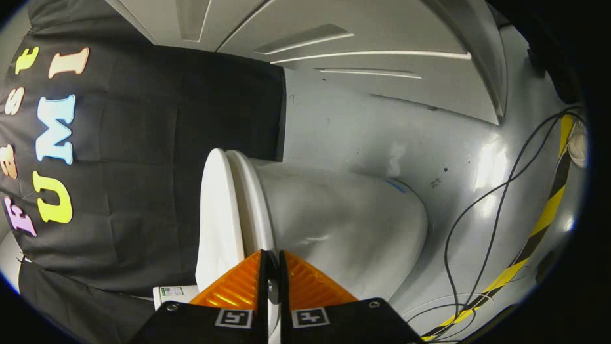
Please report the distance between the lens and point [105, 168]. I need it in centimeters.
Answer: Its depth is about 66.9 centimeters.
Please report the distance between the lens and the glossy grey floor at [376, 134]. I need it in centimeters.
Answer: Its depth is about 59.2 centimeters.
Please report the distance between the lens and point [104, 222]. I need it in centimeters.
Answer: Its depth is about 69.0 centimeters.
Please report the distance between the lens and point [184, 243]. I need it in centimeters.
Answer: Its depth is about 91.6 centimeters.
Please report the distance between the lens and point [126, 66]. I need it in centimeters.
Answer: Its depth is about 61.7 centimeters.
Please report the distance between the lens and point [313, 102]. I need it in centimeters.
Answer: Its depth is about 82.4 centimeters.
